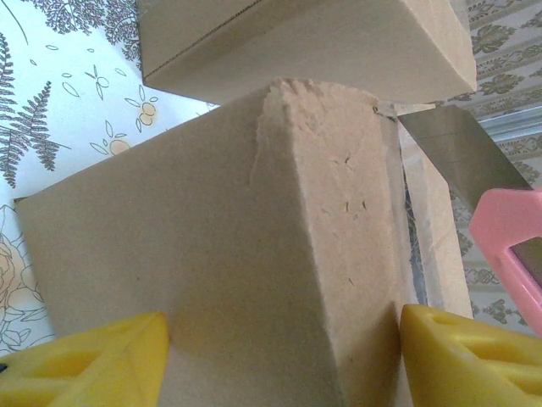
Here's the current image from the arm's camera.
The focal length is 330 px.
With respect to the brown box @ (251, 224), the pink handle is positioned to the right in the frame.
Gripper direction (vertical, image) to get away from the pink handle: down.
